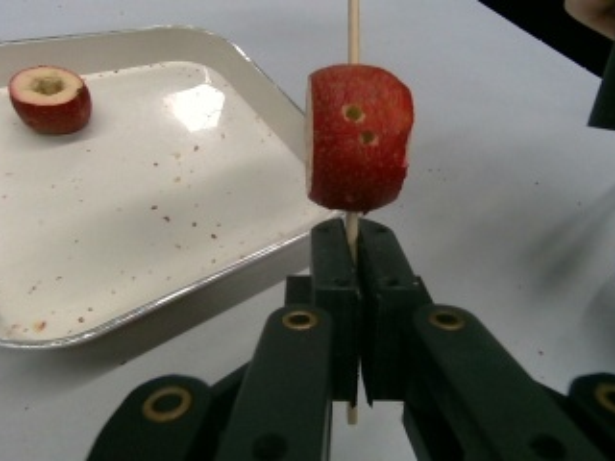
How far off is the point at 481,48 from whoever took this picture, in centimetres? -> 35.6 cm
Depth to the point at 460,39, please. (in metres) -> 0.357 m
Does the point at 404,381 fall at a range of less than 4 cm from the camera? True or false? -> false
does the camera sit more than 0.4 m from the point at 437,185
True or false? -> false
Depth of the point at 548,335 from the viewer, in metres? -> 0.179 m
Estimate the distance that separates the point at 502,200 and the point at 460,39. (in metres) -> 0.197 m
